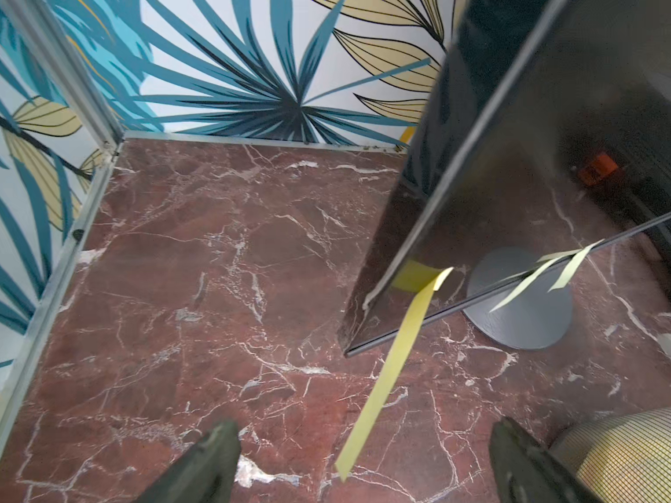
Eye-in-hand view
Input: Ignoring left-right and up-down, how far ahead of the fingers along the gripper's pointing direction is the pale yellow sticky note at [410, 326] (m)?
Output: 0.023 meters
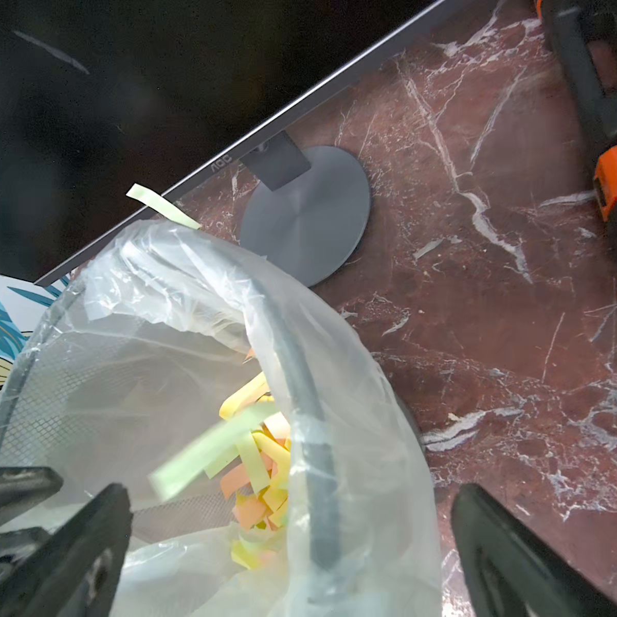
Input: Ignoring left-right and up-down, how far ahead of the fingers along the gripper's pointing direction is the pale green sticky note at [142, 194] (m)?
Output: 0.277 meters
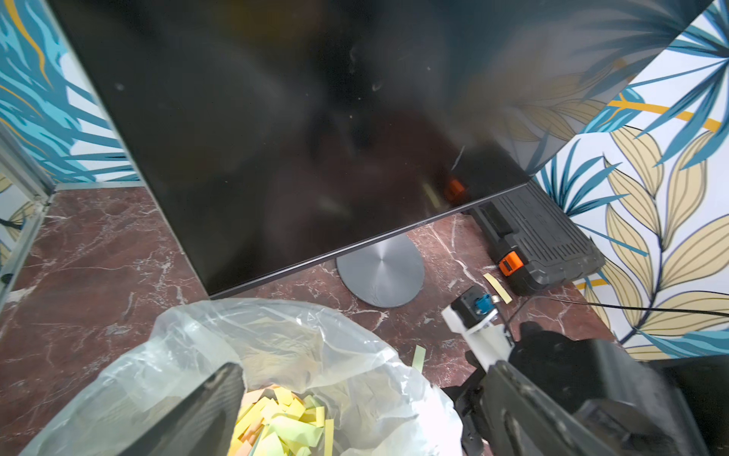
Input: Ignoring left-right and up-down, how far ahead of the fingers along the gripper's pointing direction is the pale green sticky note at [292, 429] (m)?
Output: 0.111 meters
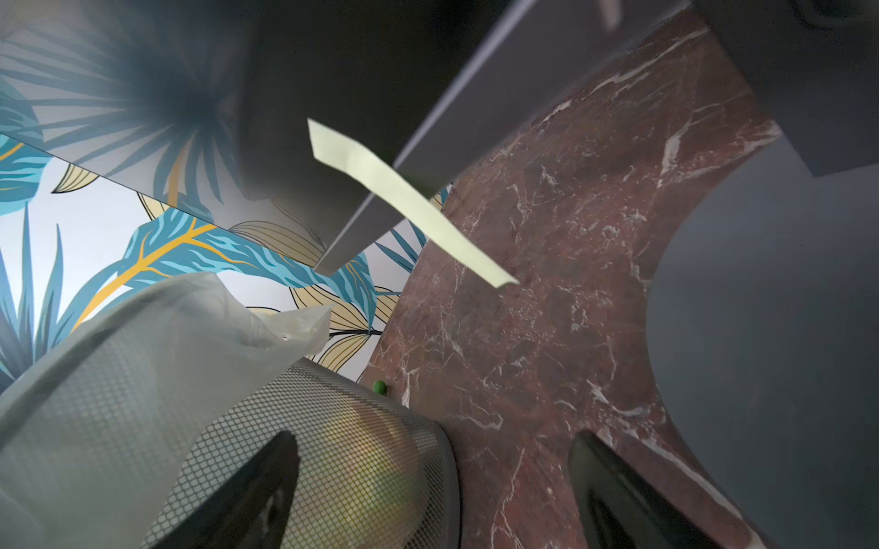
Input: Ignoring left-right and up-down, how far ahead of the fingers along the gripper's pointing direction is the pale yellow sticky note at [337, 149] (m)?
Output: 0.035 meters
